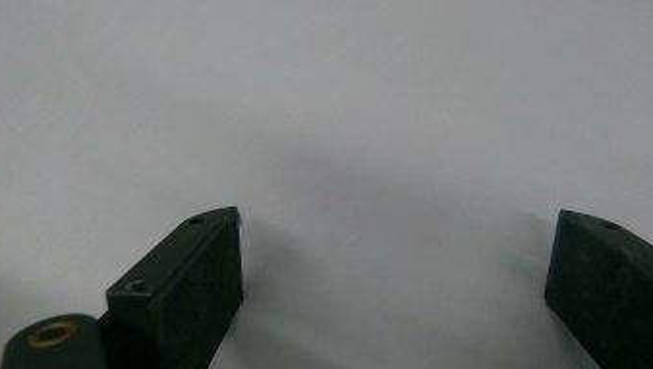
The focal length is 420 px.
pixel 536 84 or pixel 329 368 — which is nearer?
pixel 329 368

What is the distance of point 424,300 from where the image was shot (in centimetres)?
10.1

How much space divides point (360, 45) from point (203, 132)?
0.06m

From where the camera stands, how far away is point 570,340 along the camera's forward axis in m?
0.08

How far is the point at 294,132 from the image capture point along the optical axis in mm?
130

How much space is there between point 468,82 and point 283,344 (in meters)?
0.10

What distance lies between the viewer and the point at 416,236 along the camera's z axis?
0.359 feet

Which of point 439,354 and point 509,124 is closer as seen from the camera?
point 439,354

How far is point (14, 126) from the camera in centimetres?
13.7

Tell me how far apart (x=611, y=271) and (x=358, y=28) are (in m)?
0.12

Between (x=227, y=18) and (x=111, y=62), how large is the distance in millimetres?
43

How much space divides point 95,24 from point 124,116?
5.0 cm

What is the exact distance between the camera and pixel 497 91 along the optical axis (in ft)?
0.44

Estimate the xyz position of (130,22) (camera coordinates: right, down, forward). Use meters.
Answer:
(-0.071, -0.059, 0.160)

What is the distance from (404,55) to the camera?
14.5 cm

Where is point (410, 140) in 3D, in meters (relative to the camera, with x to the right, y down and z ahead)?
(0.026, -0.013, 0.126)

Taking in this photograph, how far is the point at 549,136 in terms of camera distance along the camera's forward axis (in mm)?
124

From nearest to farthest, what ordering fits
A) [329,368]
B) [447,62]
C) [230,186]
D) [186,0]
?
[329,368] < [230,186] < [447,62] < [186,0]

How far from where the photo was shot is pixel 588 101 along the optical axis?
13.1 cm

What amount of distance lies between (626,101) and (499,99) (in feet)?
0.14

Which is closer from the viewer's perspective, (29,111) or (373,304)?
(373,304)

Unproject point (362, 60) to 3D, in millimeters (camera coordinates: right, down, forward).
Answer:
(13, -42, 145)

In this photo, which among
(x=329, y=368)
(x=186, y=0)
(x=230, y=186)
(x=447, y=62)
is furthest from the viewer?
(x=186, y=0)
